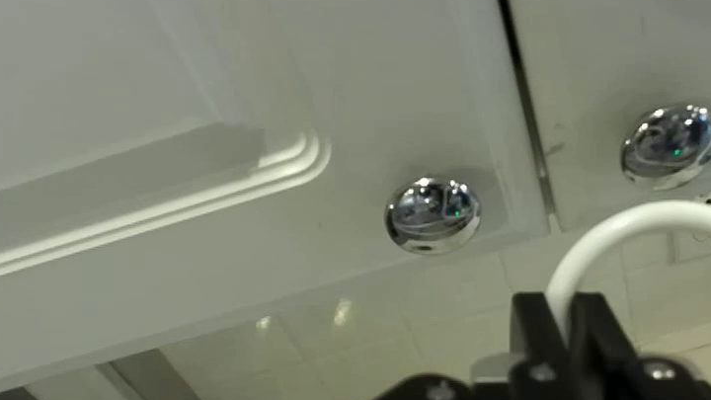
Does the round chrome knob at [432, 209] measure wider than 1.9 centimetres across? yes
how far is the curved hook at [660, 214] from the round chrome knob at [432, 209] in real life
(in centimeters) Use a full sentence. Measured point to point, the round chrome knob at [432, 209] and the curved hook at [660, 214] are 8.1 centimetres apart.
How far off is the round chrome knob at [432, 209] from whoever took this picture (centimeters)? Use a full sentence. Looking through the camera, the round chrome knob at [432, 209] is about 23.1 centimetres away.
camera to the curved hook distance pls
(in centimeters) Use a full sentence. Along the camera's viewing axis, the curved hook is 17.0 centimetres out.
